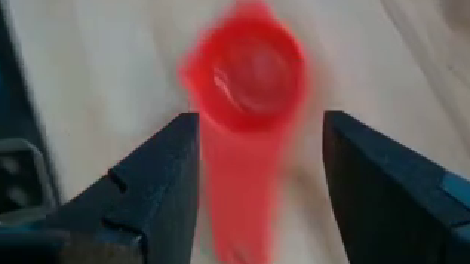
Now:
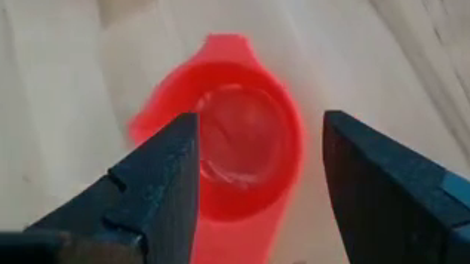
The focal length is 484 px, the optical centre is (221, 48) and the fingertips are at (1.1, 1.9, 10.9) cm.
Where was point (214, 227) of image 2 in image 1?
[231, 140]
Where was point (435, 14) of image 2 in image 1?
out of view
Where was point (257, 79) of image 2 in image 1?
[274, 31]
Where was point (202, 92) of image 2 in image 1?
[232, 42]
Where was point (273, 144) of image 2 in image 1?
[286, 79]
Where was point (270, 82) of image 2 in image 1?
[284, 33]
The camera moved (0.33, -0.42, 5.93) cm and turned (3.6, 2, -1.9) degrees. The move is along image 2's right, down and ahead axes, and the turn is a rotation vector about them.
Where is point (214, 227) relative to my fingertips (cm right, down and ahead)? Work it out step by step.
Match in image 1: (231, 140)
Lens distortion: small
Without the rotation = (231, 140) rotated by (-3.6, -2, 1.9) degrees = (211, 172)
Shift in y = 172 − 227 = -55 px
Pixels from centre = 172 − 48 = 124 px
Depth = (focal length × move down − pixels from centre × move ahead) ÷ shift = (484 × (-0.42) − 124 × 5.93) ÷ (-55) = (-203.28 − 735.32) ÷ (-55) = -938.6 ÷ (-55) = 17.1 cm
Right of the camera = (x − centre x) × depth ÷ focal length = (214 − 221) × 17.1 ÷ 484 = -0.2 cm
Down from the camera = (y − centre y) × depth ÷ focal length = (227 − 48) × 17.1 ÷ 484 = 6.3 cm
From the fingertips = (right, down, depth) − fingertips = (-0.2, 6.3, 17.1) − (1.1, 1.9, 10.9) = (-1.3, 4.4, 6.2) cm
Between the fingers? no
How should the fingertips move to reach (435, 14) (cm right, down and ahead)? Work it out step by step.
Match in image 1: out of view, so can't triangulate
Depth by eye ≈ 18.6 cm
Right of the camera = (x − centre x) × depth ÷ focal length = (435 − 221) × 18.6 ÷ 484 = 8.2 cm
Down from the camera = (y − centre y) × depth ÷ focal length = (14 − 48) × 18.6 ÷ 484 = -1.3 cm
From the fingertips = (right, down, depth) − fingertips = (8.2, -1.3, 18.6) − (1.1, 1.9, 10.9) = (7.1, -3.2, 7.7) cm
Between the fingers? no
